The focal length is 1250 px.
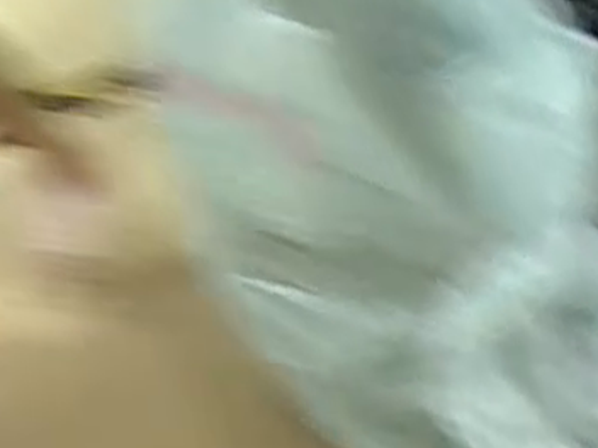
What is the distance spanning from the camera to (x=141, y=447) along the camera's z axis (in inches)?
66.04

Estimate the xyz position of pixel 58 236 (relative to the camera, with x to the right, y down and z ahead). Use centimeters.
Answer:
(-34.3, 2.0, 186.2)

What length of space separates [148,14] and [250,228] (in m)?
0.344

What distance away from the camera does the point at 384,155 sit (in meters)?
1.497

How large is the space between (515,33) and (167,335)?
620 millimetres

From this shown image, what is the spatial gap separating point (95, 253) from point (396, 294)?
19.71 inches

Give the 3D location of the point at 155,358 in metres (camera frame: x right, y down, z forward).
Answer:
(-0.193, 0.185, 1.730)

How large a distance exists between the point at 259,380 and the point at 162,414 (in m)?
0.136

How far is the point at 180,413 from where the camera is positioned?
1.699 metres

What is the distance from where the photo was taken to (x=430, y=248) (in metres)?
1.494

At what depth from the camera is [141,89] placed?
197.8 centimetres

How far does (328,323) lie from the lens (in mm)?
1627

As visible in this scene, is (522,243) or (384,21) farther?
(384,21)

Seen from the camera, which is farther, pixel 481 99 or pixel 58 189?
pixel 58 189

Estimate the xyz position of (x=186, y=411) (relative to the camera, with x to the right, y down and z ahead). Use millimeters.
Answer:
(-150, 253, 1699)

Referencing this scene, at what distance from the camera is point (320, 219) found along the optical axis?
156.5 cm

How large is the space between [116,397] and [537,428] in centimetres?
57.6

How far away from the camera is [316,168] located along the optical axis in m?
1.542

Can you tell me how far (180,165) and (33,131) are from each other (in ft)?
1.012

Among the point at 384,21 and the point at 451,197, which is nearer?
the point at 451,197

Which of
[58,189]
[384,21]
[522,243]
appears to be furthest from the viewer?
[58,189]

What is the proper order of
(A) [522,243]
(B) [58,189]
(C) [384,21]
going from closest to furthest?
(A) [522,243]
(C) [384,21]
(B) [58,189]

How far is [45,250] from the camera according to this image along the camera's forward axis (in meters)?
1.868
